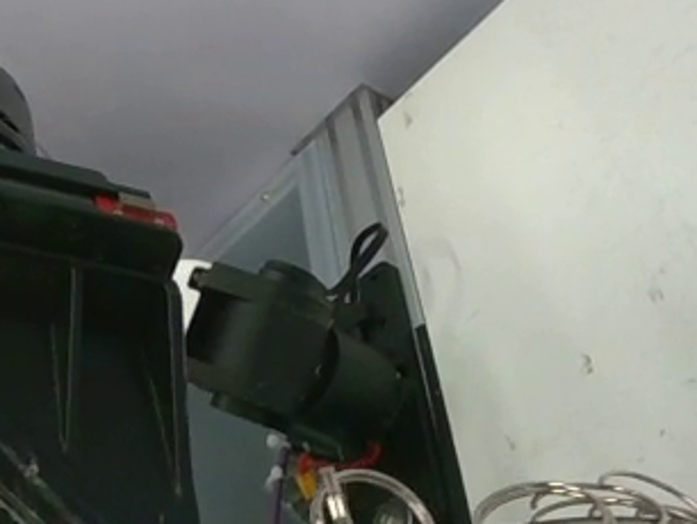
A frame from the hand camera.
What's the depth to the spot at pixel <288, 276>? Measure in inches. Tell me briefly.
Answer:
Roughly 18.7 in from the viewpoint.
At what distance from the camera does the spot at pixel <135, 288> appear? Measure in inches. Tell me briefly.
Answer:
It's about 7.0 in away.
What distance separates the spot at pixel <144, 404> from the camera? Measure in inches. Tell me briefly.
Answer:
Around 6.3 in.
Who is nearer to the camera, the spot at pixel <181, 142> or the spot at pixel <666, 295>? Tell me briefly.
Answer:
the spot at pixel <666, 295>
